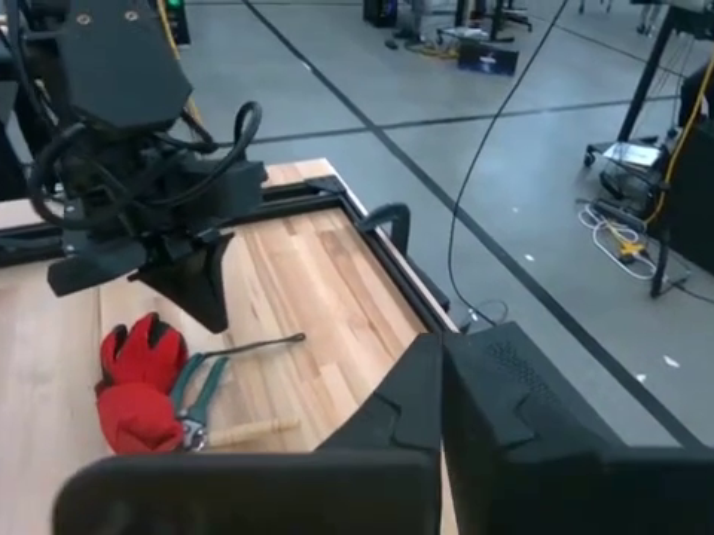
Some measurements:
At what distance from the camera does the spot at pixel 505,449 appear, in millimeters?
roughly 60 mm
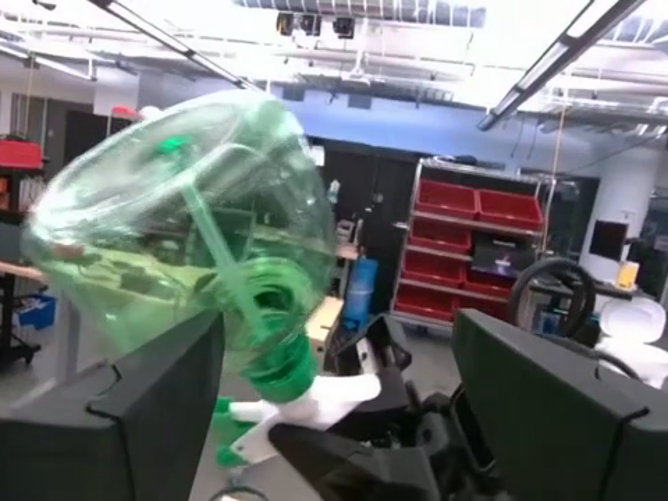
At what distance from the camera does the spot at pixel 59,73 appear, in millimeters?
roughly 5130 mm
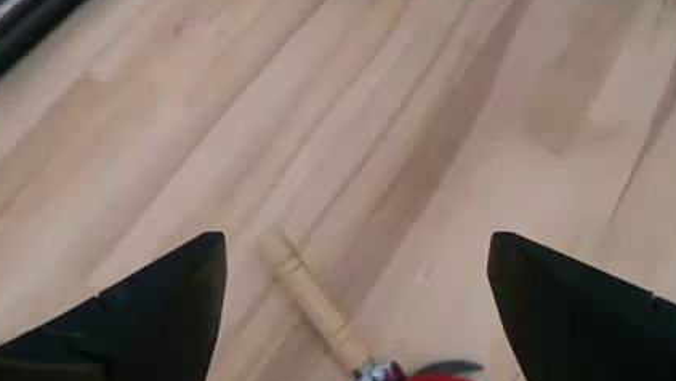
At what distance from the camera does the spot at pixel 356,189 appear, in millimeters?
roughly 343 mm
